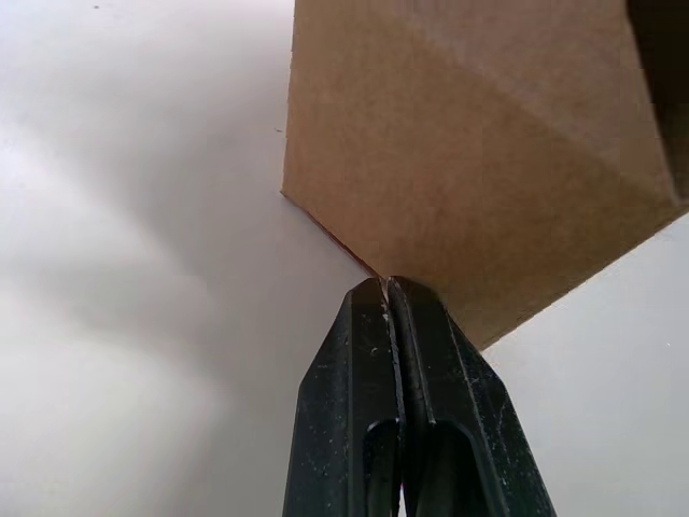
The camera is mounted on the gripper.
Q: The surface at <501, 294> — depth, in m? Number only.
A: 0.08
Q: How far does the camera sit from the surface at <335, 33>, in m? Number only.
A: 0.07
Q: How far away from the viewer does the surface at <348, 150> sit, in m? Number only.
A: 0.08
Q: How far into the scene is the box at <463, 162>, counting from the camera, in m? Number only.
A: 0.07
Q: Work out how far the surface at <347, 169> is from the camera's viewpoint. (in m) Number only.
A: 0.09
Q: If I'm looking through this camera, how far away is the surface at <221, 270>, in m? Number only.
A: 0.10
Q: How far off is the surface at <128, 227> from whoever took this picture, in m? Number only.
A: 0.10
